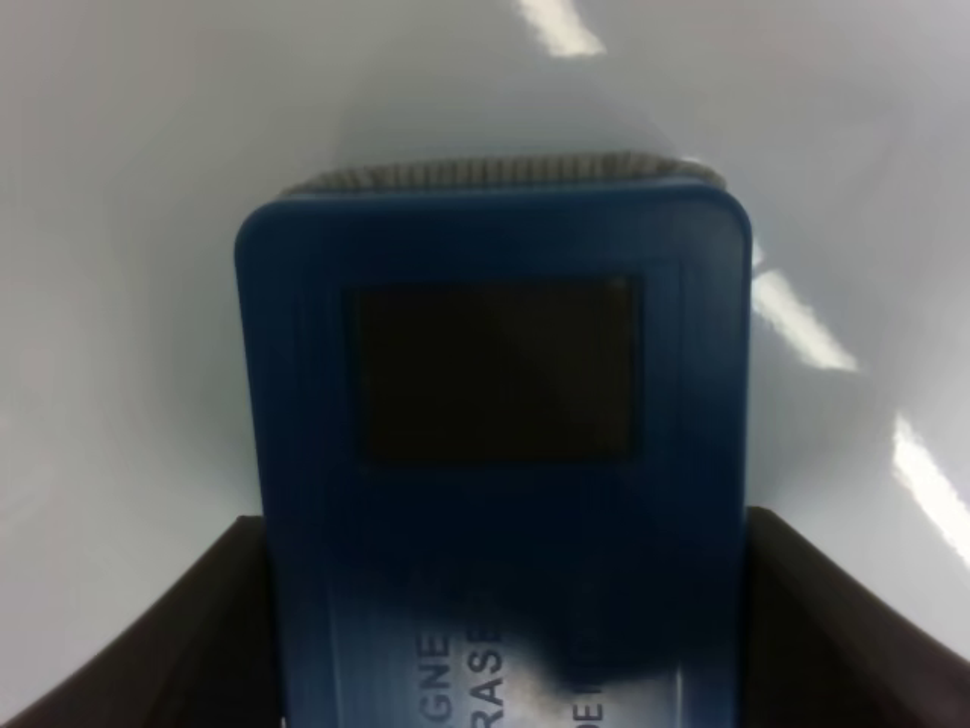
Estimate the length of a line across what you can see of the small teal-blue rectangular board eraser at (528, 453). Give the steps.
Physical size ≈ 5.2 cm
Edge pixels: (258, 453), (741, 453)
Apparent size = 741 − 258 = 483 px
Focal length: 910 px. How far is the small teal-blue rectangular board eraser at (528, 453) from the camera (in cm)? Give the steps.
Depth = focal length × physical size ÷ apparent size = 910 × 5.2 ÷ 483 = 9.8 cm
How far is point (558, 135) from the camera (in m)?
0.110
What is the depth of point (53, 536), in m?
0.121
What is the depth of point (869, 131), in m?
0.108
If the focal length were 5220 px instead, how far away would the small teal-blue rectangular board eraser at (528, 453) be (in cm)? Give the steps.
Depth = focal length × physical size ÷ apparent size = 5220 × 5.2 ÷ 483 = 56.2 cm
